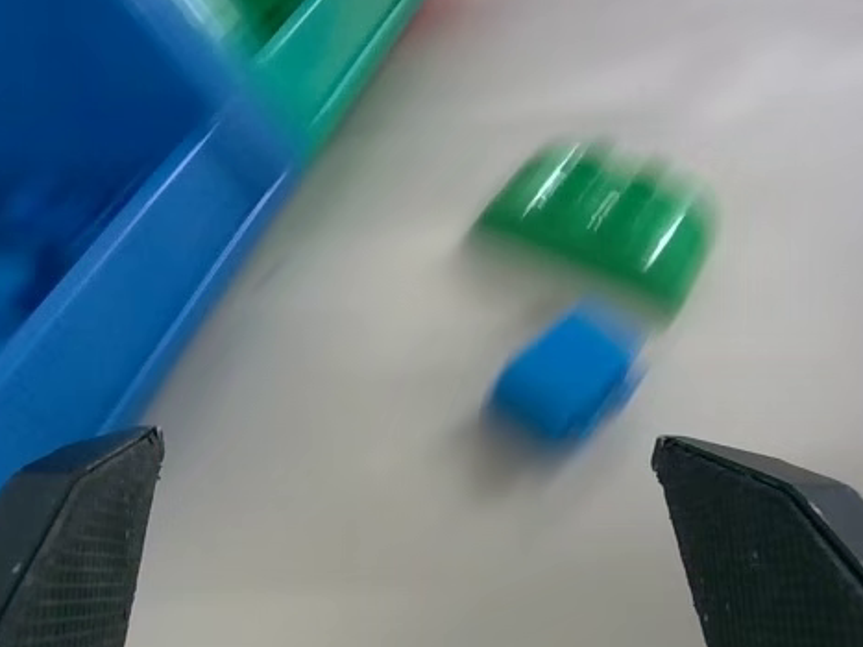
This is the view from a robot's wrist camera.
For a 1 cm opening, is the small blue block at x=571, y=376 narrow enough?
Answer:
No.
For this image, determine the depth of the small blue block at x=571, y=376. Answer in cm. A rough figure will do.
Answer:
About 17 cm.
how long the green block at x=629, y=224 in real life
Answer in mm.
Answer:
About 59 mm.
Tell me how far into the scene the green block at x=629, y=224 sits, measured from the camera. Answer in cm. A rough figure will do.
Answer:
About 20 cm.
